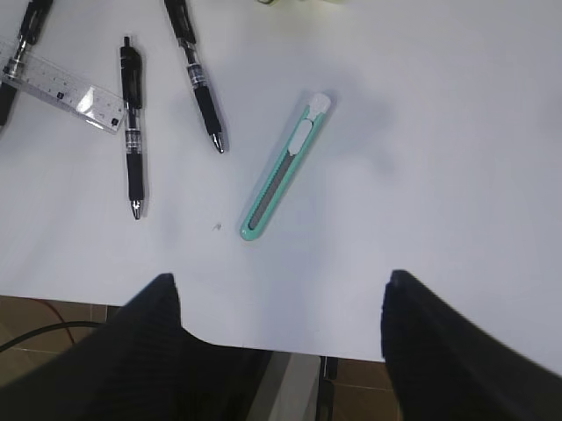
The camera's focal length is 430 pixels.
### For the black pen near (x=30, y=37) to stay on its side of the gripper but get farther away, must it move left or right in the camera's view?
left

### Treating the picture as a map oriented with south at the top, which is further south: the black pen near (x=30, y=37) or the green utility knife near (x=309, y=124)?
the black pen

### If the gripper slid straight sideways into the black pen near (x=30, y=37), which side of the black pen near (x=30, y=37), as the camera sees it, would take the hit, left or right?
right

